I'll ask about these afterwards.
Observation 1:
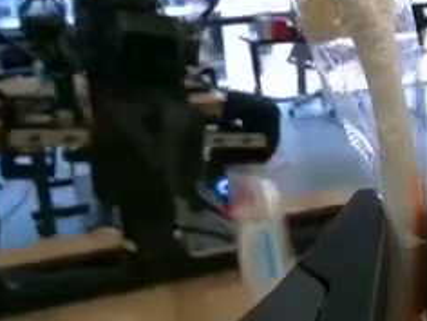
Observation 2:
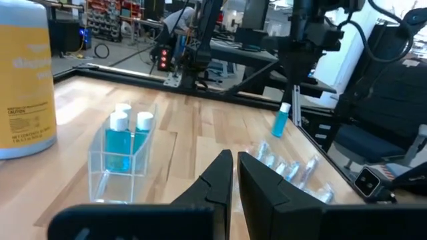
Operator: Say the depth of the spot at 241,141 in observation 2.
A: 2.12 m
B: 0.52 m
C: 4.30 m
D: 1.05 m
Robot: B
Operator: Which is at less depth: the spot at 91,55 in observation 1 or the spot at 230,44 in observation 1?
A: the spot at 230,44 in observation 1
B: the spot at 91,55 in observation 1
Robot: B
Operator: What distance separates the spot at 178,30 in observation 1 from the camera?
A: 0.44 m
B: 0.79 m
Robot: A
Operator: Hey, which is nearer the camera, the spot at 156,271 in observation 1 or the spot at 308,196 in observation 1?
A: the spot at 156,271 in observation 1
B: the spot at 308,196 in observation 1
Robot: A
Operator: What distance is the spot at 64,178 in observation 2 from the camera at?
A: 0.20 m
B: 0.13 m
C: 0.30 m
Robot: C
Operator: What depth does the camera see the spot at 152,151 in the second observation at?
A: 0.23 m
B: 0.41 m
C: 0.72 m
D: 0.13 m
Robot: B
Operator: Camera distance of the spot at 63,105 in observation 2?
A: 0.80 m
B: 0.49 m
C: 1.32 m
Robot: B
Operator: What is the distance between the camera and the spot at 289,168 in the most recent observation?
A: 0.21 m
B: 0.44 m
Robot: B
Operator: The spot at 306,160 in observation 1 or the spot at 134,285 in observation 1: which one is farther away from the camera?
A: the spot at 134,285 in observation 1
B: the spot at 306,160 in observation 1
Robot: B
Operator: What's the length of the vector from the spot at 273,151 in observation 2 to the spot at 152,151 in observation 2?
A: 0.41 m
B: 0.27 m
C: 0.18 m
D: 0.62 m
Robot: B
